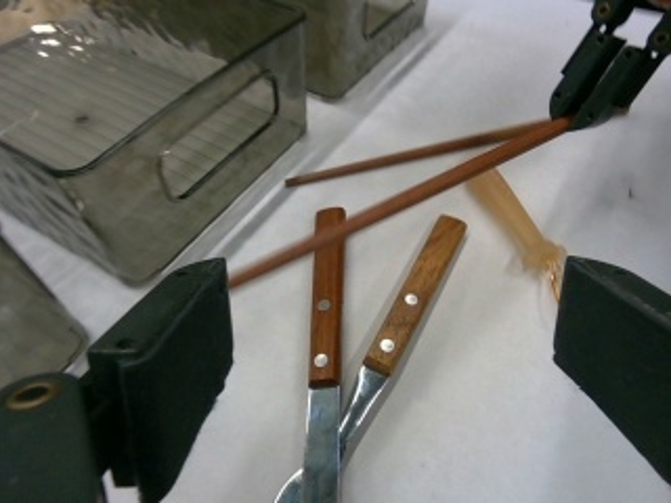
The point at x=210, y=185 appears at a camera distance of 9.2 in.
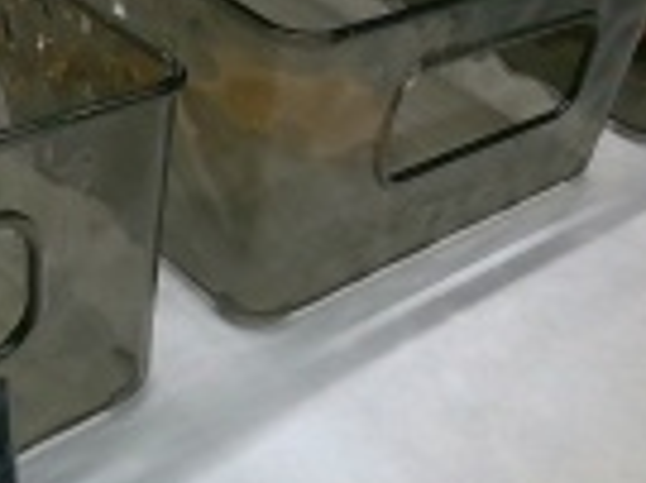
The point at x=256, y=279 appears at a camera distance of 9.6 in.
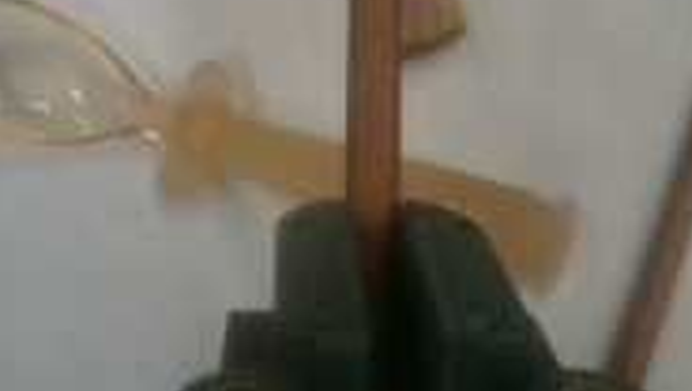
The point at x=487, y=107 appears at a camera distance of 6.8 in.
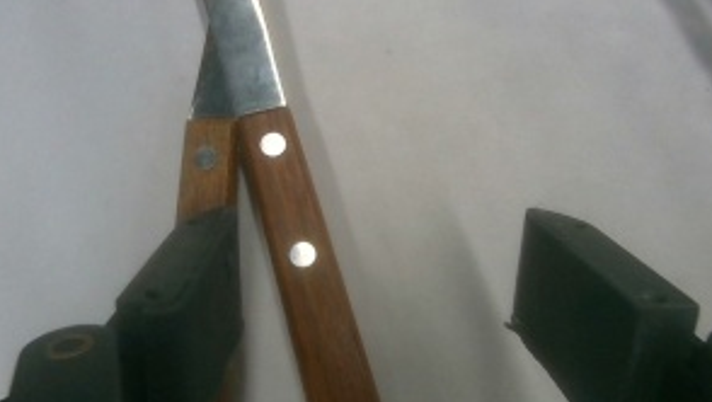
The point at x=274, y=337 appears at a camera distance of 4.9 in.
